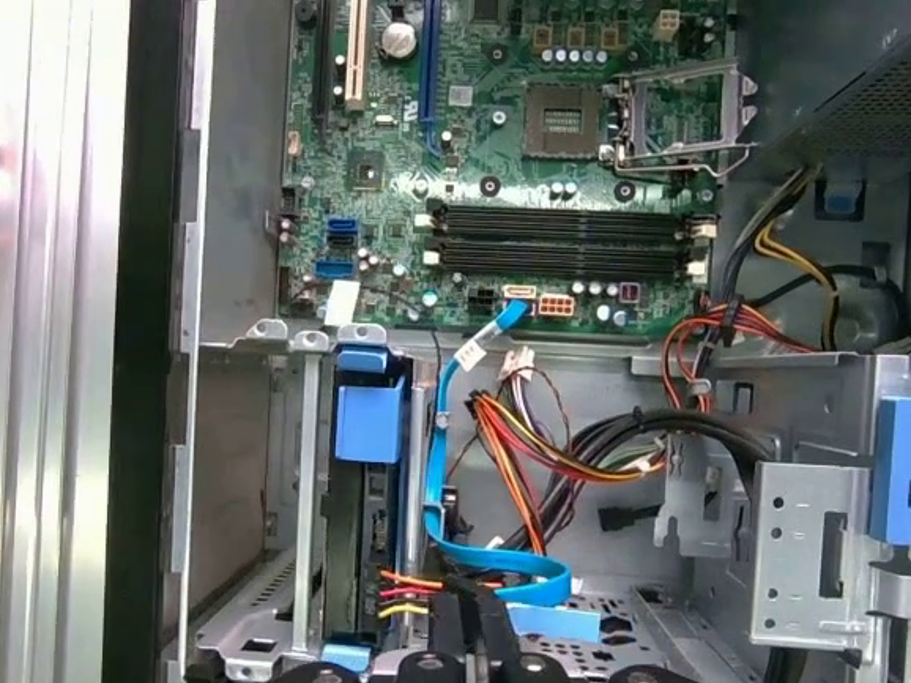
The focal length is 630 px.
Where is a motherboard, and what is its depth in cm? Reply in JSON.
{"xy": [492, 149], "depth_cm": 35.7}
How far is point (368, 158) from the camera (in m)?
0.362
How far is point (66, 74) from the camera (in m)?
0.397
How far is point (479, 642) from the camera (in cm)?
13.0
